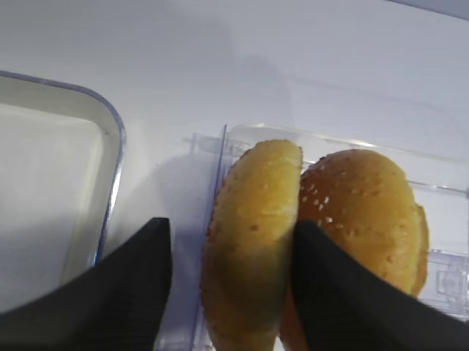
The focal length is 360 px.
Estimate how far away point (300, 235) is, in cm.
10.9
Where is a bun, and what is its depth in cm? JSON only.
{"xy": [248, 244], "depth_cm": 11.1}
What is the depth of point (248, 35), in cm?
23.8
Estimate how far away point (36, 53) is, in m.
0.213
